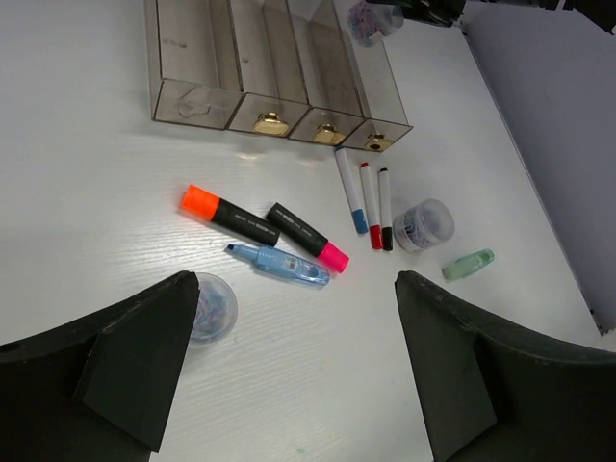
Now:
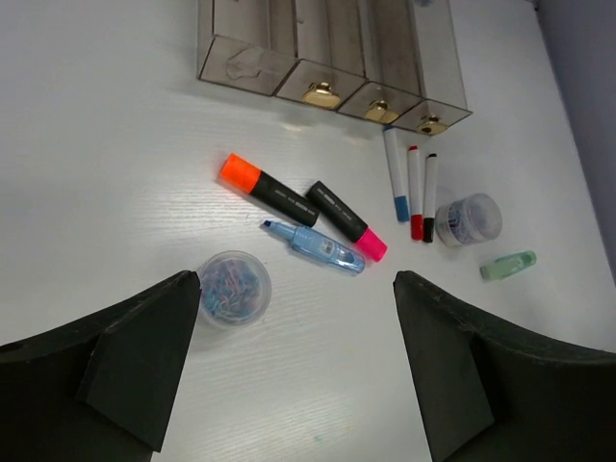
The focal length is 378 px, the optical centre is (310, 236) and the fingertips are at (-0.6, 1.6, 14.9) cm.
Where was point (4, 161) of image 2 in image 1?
out of view
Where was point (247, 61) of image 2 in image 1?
[197, 99]
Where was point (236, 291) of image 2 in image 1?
[203, 311]
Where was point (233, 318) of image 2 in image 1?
[203, 336]
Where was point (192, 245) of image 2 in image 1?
[160, 274]
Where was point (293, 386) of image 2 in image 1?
[270, 401]
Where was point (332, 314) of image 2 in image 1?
[302, 327]
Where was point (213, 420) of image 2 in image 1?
[192, 442]
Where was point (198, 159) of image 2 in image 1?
[159, 193]
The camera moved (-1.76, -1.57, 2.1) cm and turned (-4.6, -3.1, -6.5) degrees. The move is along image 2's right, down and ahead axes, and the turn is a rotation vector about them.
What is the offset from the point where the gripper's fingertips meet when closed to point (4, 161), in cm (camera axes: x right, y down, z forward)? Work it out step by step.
Same point in image 1: out of view, so can't triangulate
Estimated depth ≈ 27.2 cm
Right of the camera ≈ -22.3 cm
Down from the camera ≈ -5.5 cm
Offset = (right, down, depth) - fingertips = (-22.3, -5.5, 27.2) - (-0.6, 1.6, 14.9) = (-21.7, -7.1, 12.3) cm
Would closing now pinch that exact spot? no
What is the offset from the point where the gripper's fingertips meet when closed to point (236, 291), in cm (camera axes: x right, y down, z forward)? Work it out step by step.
Same point in image 1: (203, 311)
Lens distortion: small
With the camera's turn undone = (203, 311) rotated by (4.6, 3.1, 6.5) degrees = (220, 268)
Shift in y = 268 - 291 = -23 px
Pixels from centre = 268 - 236 = 32 px
Depth = (focal length · move down - pixels from centre · move ahead) / shift = (378 · (-1.57) - 32 · 2.1) / (-23) = (-593.46 - 67.2) / (-23) = -660.66 / (-23) = 28.7 cm
Right of the camera = (x - centre x) · depth / focal length = (236 - 310) · 28.7 / 378 = -5.6 cm
Down from the camera = (y - centre y) · depth / focal length = (291 - 236) · 28.7 / 378 = 4.2 cm
Offset = (right, down, depth) - fingertips = (-5.6, 4.2, 28.7) - (-0.6, 1.6, 14.9) = (-5.0, 2.6, 13.8) cm
Would closing now pinch that exact spot? no
